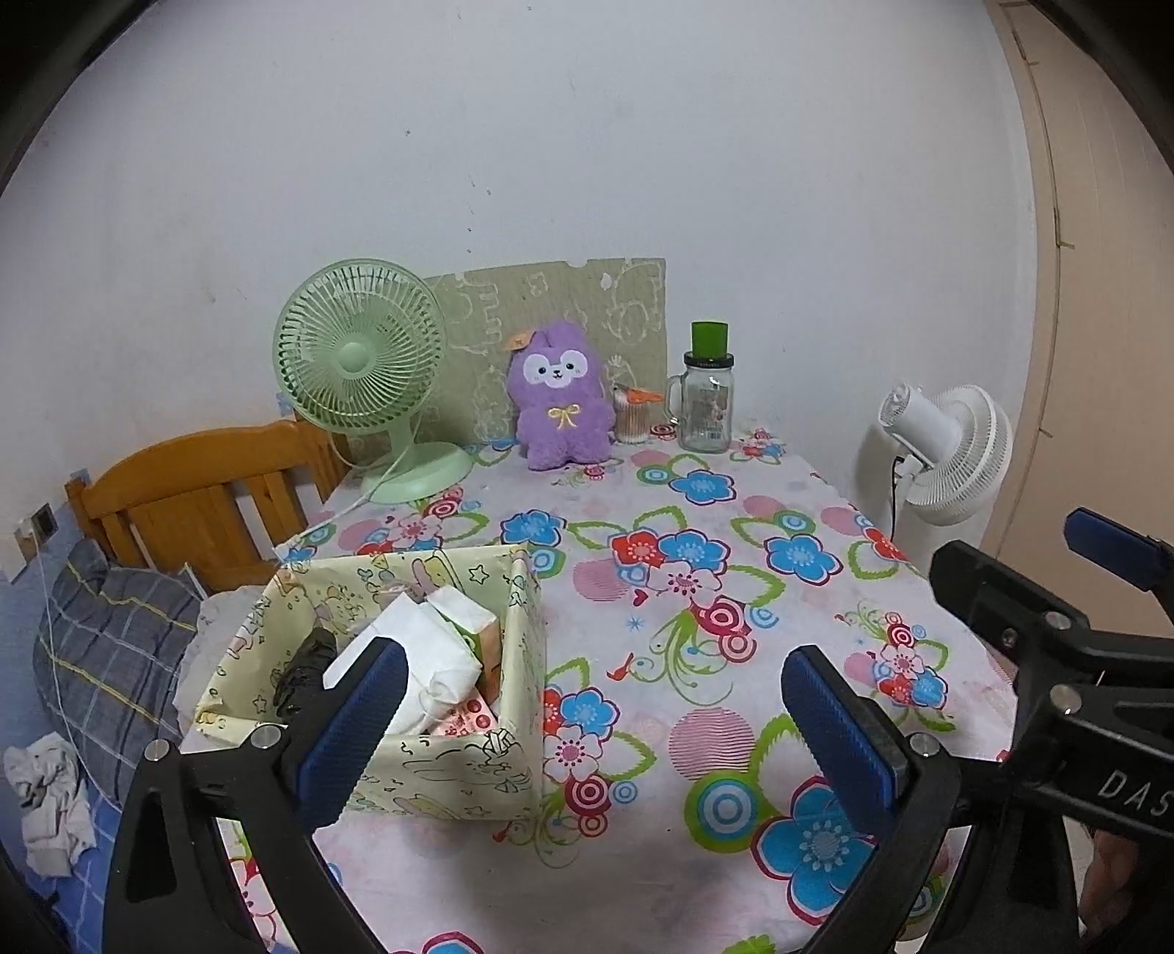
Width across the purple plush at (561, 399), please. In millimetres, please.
127 mm

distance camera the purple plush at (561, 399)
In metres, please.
0.605 m

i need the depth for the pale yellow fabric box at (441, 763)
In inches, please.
6.8 in

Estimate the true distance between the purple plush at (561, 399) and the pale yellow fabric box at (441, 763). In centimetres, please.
50.9 cm

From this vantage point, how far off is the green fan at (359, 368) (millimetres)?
439 mm

